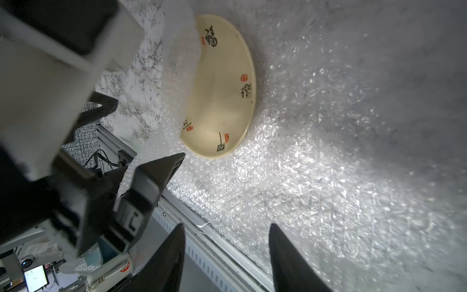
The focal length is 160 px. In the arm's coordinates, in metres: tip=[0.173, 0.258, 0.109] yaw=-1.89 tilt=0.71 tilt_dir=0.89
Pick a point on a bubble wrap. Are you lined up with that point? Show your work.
Bubble wrap: at (346, 165)
Where the gripper would land if it went straight down: (288, 175)
Offset right in the picture ≈ 0.046 m
Offset up in the picture ≈ 0.023 m
Picture right, in the arm's axes = (cos(yaw), sin(yaw)) = (cos(-1.89), sin(-1.89)) = (-0.314, -0.949)
Picture up, in the arm's axes = (-sin(yaw), cos(yaw)) = (0.949, -0.314)
Move = offset right × picture right + offset up × picture up = 0.046 × (-0.314, -0.949) + 0.023 × (0.949, -0.314) = (0.007, -0.051) m
New position = tip + move = (0.173, 0.258) + (0.007, -0.051) = (0.180, 0.207) m
Length of the move = √(0.007² + (-0.051)²) = 0.051 m
Lined up (within 0.02 m)? 0.051 ≥ 0.02, so no
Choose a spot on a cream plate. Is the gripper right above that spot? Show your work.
Cream plate: at (222, 99)
Where the gripper would land if it went straight down: (288, 175)
Offset right in the picture ≈ -0.085 m
Offset up in the picture ≈ 0.072 m
Picture right, in the arm's axes = (cos(yaw), sin(yaw)) = (cos(-1.89), sin(-1.89)) = (-0.314, -0.949)
Picture up, in the arm's axes = (-sin(yaw), cos(yaw)) = (0.949, -0.314)
Move = offset right × picture right + offset up × picture up = -0.085 × (-0.314, -0.949) + 0.072 × (0.949, -0.314) = (0.095, 0.058) m
New position = tip + move = (0.173, 0.258) + (0.095, 0.058) = (0.268, 0.316) m
Length of the move = √(0.095² + 0.058²) = 0.111 m
Lined up (within 0.02 m)? 0.111 ≥ 0.02, so no
